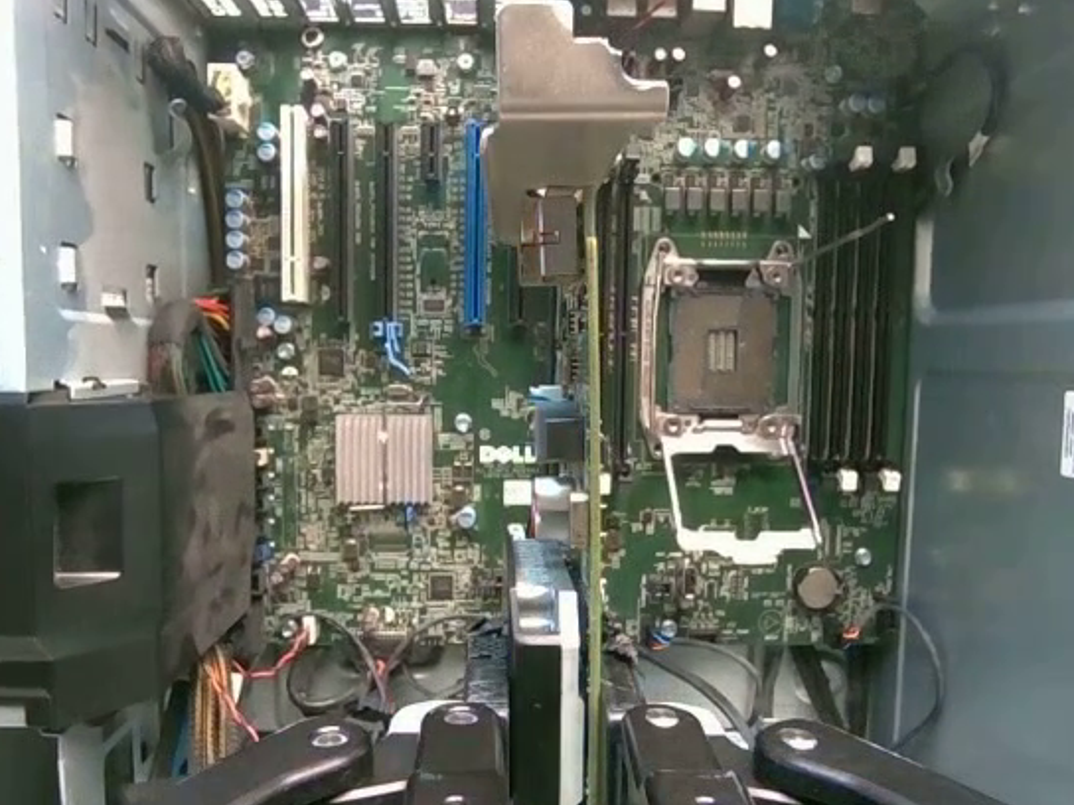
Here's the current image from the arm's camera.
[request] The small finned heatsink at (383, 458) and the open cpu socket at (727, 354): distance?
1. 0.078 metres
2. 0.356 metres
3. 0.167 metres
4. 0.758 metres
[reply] 3
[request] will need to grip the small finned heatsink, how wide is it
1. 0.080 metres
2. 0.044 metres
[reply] 2
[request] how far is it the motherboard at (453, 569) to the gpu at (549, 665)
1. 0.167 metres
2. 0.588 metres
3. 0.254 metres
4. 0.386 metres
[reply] 3
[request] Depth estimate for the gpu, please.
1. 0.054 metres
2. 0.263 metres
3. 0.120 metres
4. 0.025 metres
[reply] 3
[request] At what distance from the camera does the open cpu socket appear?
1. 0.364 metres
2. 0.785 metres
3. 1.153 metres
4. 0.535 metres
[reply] 1
